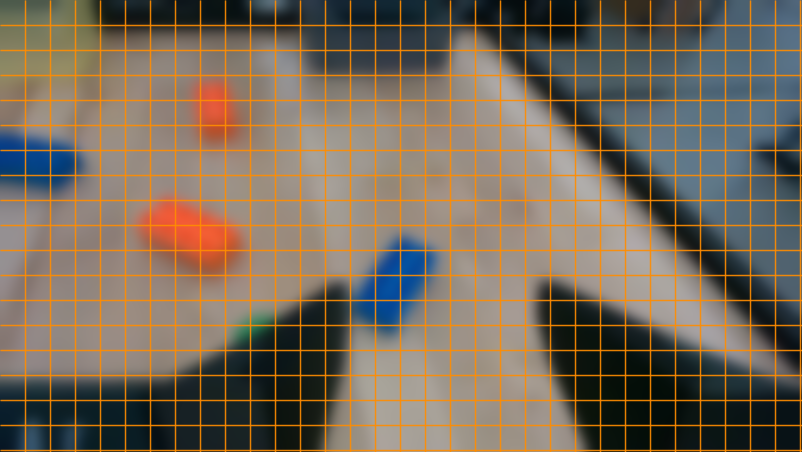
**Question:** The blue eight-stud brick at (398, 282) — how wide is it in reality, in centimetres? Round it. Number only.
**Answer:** 3

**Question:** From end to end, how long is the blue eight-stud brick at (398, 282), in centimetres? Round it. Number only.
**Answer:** 7

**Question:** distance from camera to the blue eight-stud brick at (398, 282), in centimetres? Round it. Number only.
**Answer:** 26

